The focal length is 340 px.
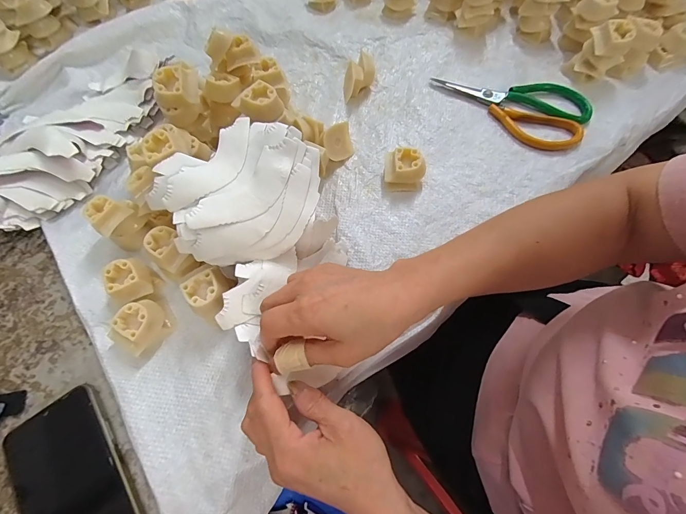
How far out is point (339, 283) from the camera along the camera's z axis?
24.1 centimetres

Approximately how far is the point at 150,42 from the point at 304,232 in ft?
1.447

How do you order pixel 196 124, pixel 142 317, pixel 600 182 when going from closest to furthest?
pixel 600 182 < pixel 142 317 < pixel 196 124

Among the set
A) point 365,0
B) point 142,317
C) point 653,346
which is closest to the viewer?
point 653,346

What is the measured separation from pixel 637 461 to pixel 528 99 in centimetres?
40.7

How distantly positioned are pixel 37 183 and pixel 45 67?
8.32 inches

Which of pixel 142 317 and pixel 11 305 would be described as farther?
pixel 11 305

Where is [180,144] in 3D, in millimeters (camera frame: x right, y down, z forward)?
(-160, -111, 331)

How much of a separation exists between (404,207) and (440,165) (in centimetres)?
7.6

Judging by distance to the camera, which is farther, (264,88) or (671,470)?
(264,88)

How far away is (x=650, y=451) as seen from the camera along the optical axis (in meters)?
0.178

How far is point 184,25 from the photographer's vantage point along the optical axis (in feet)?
1.685

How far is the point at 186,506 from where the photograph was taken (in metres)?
0.264

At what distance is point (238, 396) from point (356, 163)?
11.05 inches

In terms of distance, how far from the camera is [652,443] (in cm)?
18.0

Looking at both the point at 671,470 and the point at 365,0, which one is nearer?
the point at 671,470

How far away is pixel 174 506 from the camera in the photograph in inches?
10.36

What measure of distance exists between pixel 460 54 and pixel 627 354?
434mm

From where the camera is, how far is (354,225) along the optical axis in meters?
0.367

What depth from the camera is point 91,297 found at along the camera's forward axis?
34.2 centimetres

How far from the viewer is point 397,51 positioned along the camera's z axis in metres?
0.478

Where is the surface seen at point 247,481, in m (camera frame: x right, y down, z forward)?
(-0.079, 0.186, 0.277)

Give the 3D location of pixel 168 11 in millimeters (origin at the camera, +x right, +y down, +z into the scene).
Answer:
(-263, -370, 505)
